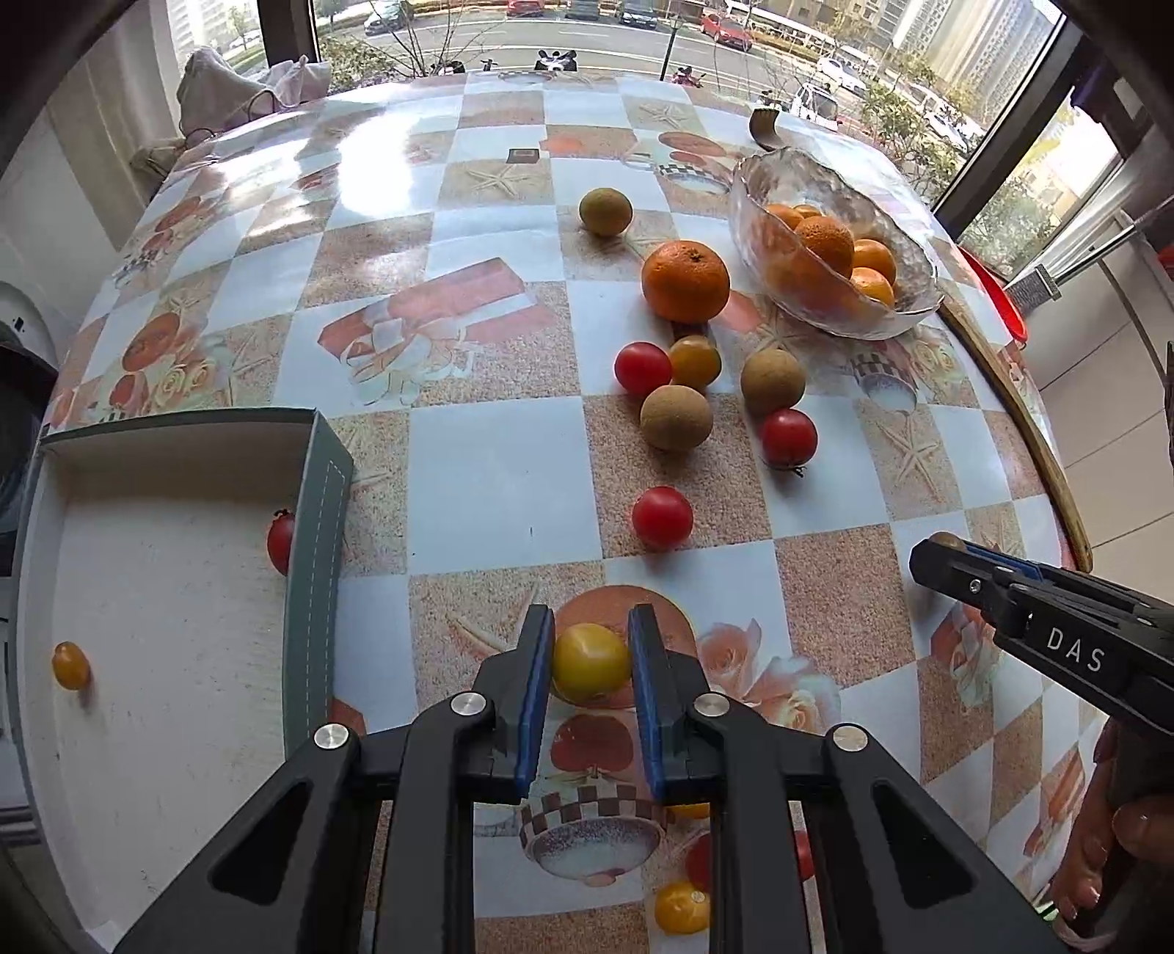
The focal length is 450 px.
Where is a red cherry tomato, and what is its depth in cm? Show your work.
Pixel: (662, 514)
Edges: (662, 486), (662, 549)
Apparent size = 549 - 486 = 63 px
True size: about 2.0 cm
Depth = focal length * true size / apparent size = 450 * 2.0 / 63 = 14.3 cm
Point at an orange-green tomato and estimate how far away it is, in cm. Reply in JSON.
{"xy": [593, 660], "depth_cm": 11.1}
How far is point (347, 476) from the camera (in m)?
0.143
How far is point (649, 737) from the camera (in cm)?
7.6
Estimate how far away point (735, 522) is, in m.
0.162
